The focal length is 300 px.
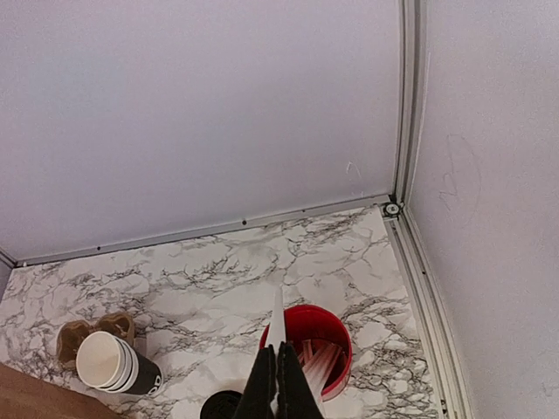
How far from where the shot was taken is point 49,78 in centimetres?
37.7

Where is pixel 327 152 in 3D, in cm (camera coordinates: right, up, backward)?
(10.0, 10.0, -53.8)

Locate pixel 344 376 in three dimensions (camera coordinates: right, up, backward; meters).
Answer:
(0.080, -0.187, -0.290)

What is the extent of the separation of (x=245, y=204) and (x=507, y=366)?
21.55 inches

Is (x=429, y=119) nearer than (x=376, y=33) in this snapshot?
No

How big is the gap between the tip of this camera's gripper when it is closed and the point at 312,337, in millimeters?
346

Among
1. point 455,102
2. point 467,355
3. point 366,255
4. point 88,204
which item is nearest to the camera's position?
point 455,102

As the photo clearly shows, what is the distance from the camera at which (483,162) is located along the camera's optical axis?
11.62 inches

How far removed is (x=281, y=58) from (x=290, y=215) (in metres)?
0.33

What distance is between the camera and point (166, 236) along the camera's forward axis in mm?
669

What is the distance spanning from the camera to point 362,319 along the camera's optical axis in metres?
0.45

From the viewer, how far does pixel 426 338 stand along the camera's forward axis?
42.6 cm

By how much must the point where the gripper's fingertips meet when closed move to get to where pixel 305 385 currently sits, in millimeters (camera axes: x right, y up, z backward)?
(7, 5, 24)

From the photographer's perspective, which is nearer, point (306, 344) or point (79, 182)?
point (306, 344)

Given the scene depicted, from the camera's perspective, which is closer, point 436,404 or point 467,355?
point 436,404

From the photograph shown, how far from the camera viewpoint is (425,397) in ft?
1.13

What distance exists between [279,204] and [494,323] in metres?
0.46

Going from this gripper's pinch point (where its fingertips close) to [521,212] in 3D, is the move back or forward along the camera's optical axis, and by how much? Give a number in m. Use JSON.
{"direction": "forward", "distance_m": 0.141}

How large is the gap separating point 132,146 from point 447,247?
57.4 cm

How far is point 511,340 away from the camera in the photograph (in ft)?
0.83

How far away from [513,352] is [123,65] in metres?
0.66

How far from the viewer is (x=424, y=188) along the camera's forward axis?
506mm

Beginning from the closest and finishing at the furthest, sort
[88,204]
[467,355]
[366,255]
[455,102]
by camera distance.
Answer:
1. [455,102]
2. [467,355]
3. [366,255]
4. [88,204]

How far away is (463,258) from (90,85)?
0.64 metres

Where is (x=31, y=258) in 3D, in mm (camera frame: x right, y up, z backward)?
(-769, -165, -741)

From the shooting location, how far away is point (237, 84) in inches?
17.01

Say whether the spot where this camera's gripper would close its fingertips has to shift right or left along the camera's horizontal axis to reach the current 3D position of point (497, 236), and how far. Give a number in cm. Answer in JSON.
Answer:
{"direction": "right", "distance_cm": 26.5}
